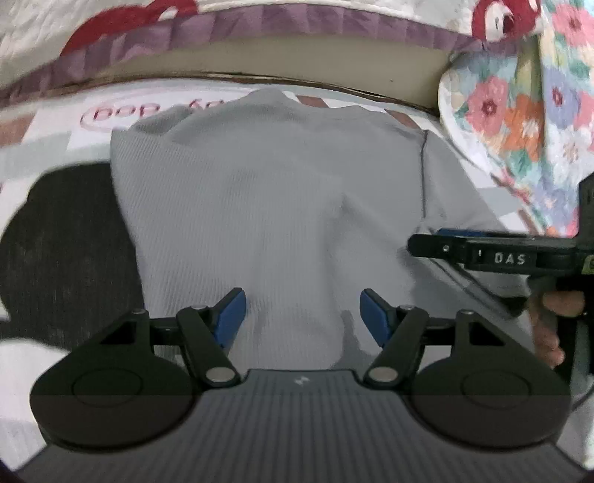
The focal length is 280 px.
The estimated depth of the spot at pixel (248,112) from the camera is 27.8 cm.
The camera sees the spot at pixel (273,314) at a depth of 15.8 cm.
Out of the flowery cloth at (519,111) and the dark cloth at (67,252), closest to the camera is the dark cloth.
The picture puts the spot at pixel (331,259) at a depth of 20.7 cm.
